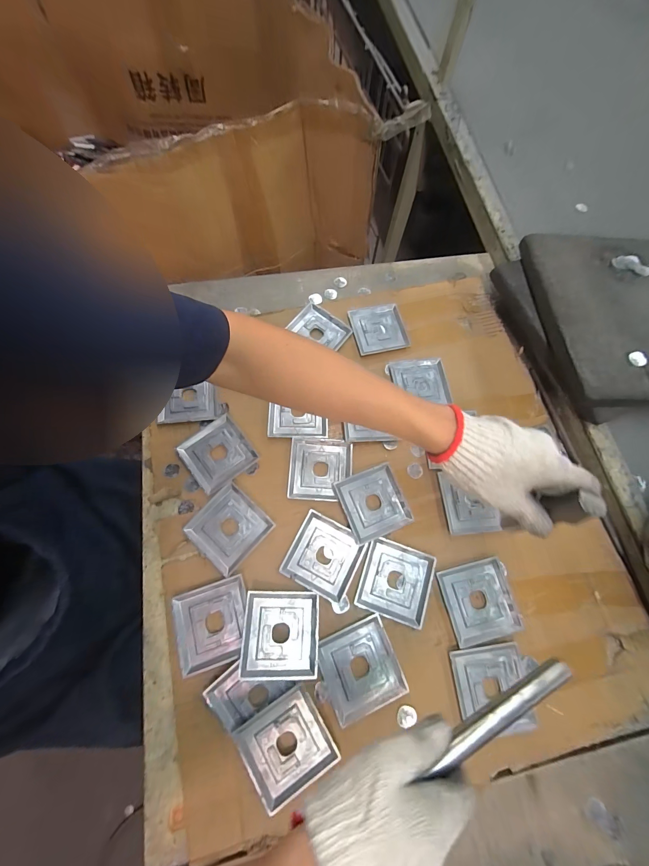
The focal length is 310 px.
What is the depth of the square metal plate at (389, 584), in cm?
41.5
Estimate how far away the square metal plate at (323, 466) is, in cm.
46.0
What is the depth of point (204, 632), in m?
0.384
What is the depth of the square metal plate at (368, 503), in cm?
44.3
